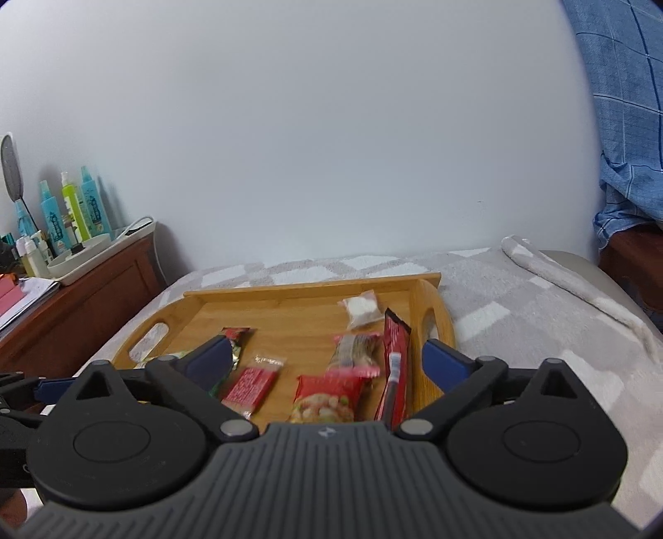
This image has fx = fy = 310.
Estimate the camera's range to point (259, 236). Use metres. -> 0.630 metres.
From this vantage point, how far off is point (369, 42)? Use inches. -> 16.5 inches.
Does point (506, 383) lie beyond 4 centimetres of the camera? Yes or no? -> Yes.
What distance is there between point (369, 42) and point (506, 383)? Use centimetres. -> 53.2 centimetres.
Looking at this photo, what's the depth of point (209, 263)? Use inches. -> 27.3 inches.
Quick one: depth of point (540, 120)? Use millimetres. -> 403 millimetres.
